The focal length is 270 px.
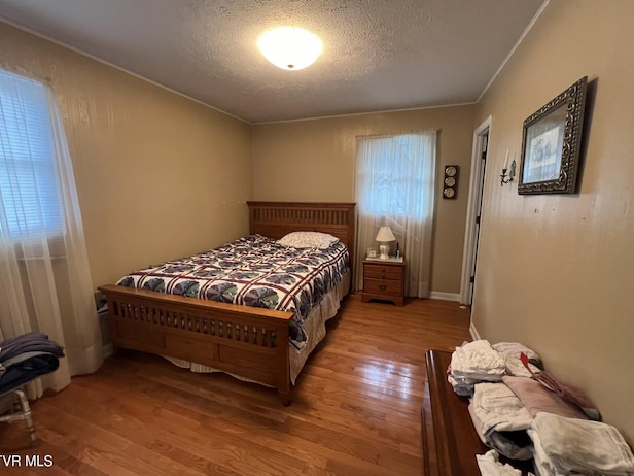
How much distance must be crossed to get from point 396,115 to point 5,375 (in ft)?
13.9

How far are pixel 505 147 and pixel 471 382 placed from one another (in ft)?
5.98

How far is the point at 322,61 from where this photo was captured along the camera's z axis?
2.23 m

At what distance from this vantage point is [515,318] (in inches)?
66.7

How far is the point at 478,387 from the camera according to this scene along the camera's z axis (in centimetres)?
106

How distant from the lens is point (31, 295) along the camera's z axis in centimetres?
189

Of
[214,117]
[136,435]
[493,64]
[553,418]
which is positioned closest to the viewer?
[553,418]

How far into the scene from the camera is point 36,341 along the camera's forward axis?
1631 mm

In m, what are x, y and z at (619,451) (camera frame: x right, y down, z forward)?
(0.81, 0.57, 0.71)

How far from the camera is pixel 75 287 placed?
2106 millimetres

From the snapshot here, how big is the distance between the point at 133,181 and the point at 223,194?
131 centimetres

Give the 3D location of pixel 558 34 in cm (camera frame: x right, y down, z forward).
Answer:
(125, -105, 135)

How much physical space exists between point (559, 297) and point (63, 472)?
2.63m

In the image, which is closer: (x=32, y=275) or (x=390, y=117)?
(x=32, y=275)

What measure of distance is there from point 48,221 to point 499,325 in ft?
11.0

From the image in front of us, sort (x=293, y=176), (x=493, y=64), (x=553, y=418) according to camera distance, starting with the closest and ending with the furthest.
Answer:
(x=553, y=418) < (x=493, y=64) < (x=293, y=176)

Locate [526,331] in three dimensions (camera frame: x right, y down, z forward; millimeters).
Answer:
(1212, 538, 1527)

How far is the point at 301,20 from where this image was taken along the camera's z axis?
1706 millimetres

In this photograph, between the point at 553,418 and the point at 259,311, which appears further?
the point at 259,311

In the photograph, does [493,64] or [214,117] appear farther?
[214,117]

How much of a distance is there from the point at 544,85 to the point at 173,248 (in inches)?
136

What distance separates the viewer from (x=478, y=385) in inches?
42.0

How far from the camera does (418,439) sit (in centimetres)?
159
